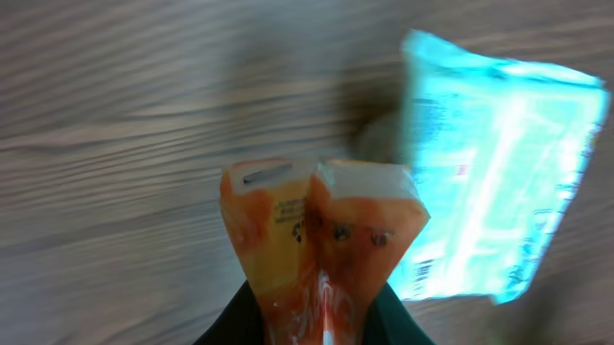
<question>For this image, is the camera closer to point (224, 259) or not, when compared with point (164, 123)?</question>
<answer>No.</answer>
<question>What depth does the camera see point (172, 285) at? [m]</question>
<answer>About 0.254 metres.</answer>
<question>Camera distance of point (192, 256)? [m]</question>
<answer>About 0.246 metres.</answer>
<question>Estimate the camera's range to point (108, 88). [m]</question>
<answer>About 0.195 metres.</answer>
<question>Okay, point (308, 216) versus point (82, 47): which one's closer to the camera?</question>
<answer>Point (308, 216).</answer>
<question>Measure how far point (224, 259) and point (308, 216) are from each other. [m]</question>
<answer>About 0.202 metres.</answer>
